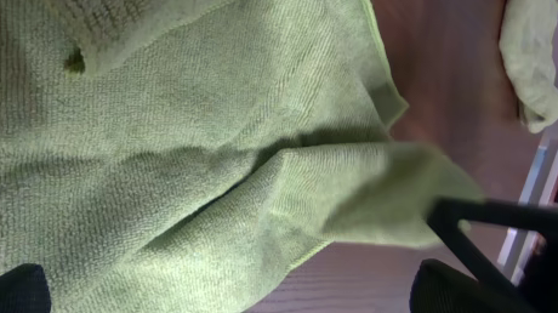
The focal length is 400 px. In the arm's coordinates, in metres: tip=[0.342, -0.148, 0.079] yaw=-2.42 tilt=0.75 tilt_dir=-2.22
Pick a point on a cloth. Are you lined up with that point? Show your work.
Cloth: at (177, 103)
Spot straight below the gripper: (77, 176)
Gap right in the picture ~ 0.048 m
Gap up in the picture ~ 0.022 m
Picture right, in the arm's axes = (cos(yaw), sin(yaw)) = (cos(-2.42), sin(-2.42)) = (-0.751, -0.661)
Picture up, in the arm's axes = (-sin(yaw), cos(yaw)) = (0.661, -0.751)
Move = gap right * picture right + gap up * picture up = 0.048 * (-0.751, -0.661) + 0.022 * (0.661, -0.751) = (-0.022, -0.048) m
Goal = tip + move = (0.342, -0.148) + (-0.022, -0.048) = (0.320, -0.196) m
Length of the move = sqrt((-0.022)**2 + (-0.048)**2) = 0.053 m
Lined up (within 0.02 m)? 0.053 >= 0.02, so no
